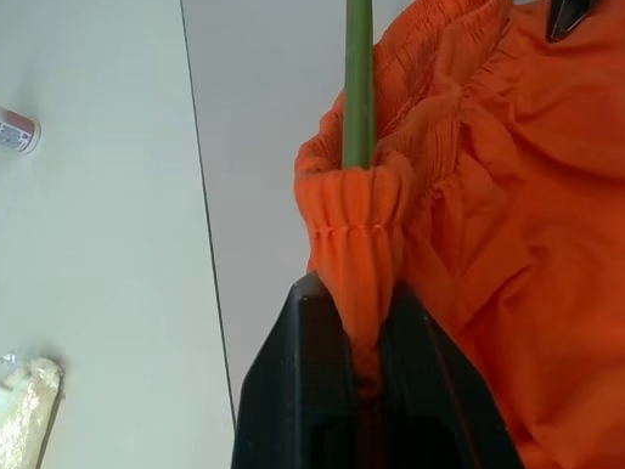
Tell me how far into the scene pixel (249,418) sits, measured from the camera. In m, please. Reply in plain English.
The range from the camera to pixel (249,418) is 0.060 meters.

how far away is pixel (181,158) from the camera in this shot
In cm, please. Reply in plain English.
In this image, the depth of pixel (181,158) is roughly 37.1 centimeters.

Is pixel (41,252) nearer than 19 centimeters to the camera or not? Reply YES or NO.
NO

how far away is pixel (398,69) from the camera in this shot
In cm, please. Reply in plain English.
Pixel (398,69) sits 13.8 centimeters from the camera.

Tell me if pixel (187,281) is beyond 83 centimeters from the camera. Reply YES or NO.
NO

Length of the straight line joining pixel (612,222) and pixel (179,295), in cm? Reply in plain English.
The estimated distance from pixel (179,295) to pixel (612,222) is 26.1 centimeters.

